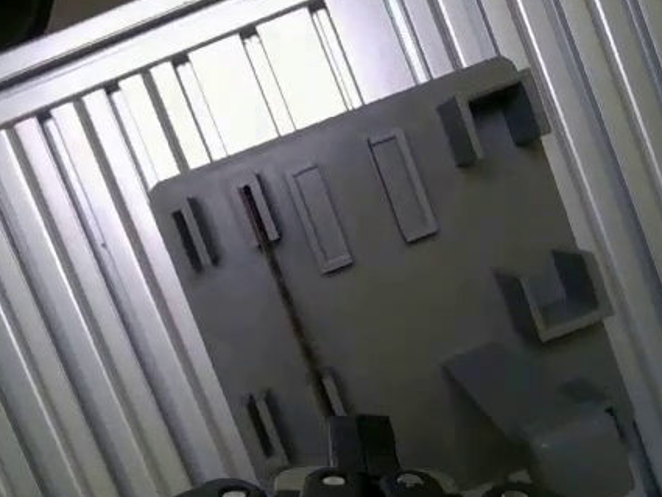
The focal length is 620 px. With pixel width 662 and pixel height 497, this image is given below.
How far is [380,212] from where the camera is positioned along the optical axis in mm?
326

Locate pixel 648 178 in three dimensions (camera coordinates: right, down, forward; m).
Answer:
(0.174, -0.038, 0.342)

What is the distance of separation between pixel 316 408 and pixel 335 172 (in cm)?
12.7

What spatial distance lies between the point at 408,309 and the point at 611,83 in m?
0.16

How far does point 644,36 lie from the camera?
1.117 feet

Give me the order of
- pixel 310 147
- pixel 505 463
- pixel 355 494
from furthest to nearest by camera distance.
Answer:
pixel 505 463, pixel 310 147, pixel 355 494

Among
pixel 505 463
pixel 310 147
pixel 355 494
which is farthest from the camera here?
pixel 505 463

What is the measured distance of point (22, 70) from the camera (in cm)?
31.8

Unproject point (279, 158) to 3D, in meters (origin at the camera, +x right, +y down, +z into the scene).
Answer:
(-0.027, -0.047, 0.321)

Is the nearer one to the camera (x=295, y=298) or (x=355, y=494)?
(x=355, y=494)

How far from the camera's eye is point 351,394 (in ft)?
1.09

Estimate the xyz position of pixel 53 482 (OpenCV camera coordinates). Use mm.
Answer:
(-155, 130, 335)

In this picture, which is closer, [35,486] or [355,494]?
[355,494]

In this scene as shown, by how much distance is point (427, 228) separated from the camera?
319mm

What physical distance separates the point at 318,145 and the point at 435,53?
0.08 metres

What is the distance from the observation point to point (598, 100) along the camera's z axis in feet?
1.11

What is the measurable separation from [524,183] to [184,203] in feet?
0.58

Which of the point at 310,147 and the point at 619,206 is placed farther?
the point at 619,206

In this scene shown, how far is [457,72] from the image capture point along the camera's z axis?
327 mm

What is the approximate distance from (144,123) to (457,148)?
0.17 metres

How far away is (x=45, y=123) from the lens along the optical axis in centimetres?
32.5

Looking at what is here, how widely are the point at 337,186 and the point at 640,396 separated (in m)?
0.21

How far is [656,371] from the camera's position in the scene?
1.145 ft
